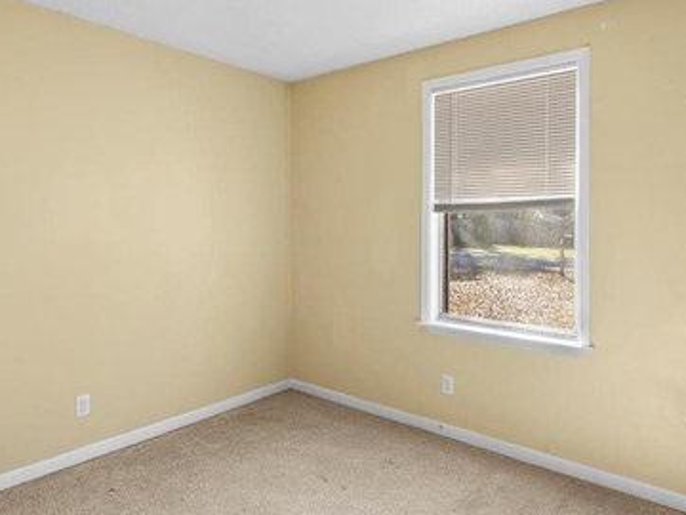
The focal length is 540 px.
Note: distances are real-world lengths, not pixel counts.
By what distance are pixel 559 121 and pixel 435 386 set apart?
6.23 feet

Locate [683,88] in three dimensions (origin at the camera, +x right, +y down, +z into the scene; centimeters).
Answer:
(171, -85, 263)

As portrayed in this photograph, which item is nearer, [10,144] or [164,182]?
[10,144]

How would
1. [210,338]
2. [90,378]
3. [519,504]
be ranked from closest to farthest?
[519,504] < [90,378] < [210,338]

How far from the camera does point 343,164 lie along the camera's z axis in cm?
416

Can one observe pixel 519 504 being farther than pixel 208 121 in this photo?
No

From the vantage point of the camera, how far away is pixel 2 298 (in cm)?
295

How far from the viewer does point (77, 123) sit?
125 inches

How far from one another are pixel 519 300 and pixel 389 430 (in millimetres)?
1267

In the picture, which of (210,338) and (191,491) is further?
(210,338)

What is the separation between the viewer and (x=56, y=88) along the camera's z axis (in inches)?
121

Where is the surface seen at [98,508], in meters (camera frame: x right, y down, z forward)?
(-1.23, 1.25, 2.81)

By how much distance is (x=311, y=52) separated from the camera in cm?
373

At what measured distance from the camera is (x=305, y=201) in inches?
176

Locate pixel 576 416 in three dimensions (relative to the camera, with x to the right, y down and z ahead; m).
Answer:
(1.32, 0.89, 3.10)

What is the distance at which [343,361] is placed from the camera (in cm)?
427

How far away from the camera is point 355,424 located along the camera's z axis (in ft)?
12.8

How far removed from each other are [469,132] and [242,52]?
1.69 meters

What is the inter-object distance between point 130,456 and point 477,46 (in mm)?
3359

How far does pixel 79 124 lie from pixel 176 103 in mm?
711

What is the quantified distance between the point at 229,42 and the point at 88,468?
9.11ft

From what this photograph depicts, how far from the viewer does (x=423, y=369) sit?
379 centimetres

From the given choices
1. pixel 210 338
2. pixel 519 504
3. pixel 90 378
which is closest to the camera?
pixel 519 504
